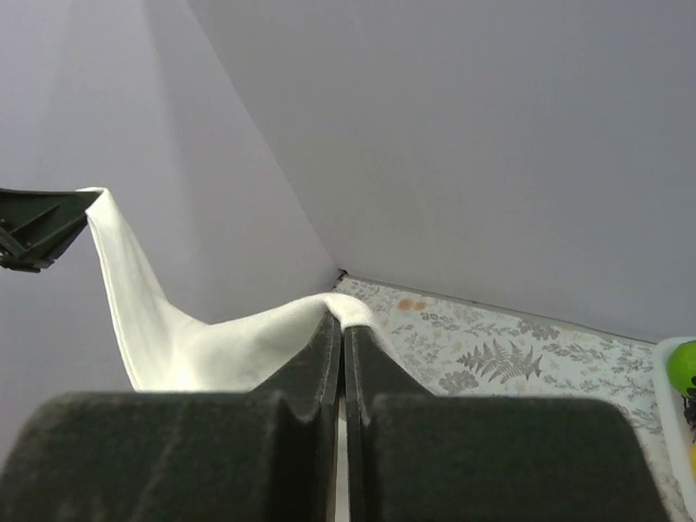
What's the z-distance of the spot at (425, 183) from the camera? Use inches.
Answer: About 32.2in from the camera.
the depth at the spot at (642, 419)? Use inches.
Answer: 24.7in from the camera.
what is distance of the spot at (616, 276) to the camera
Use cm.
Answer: Its depth is about 69.6cm.
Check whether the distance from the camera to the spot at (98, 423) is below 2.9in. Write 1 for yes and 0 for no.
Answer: 1
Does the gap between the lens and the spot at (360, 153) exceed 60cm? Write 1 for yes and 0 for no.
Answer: 1
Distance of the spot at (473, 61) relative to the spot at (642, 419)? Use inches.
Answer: Approximately 22.9in.
